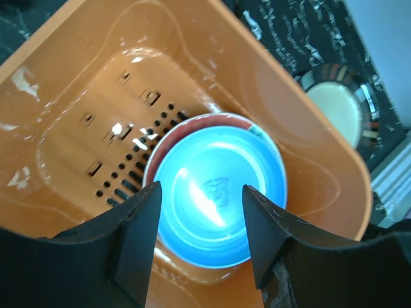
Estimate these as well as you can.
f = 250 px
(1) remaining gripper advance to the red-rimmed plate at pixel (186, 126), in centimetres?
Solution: 17.0 centimetres
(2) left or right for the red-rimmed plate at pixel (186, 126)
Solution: left
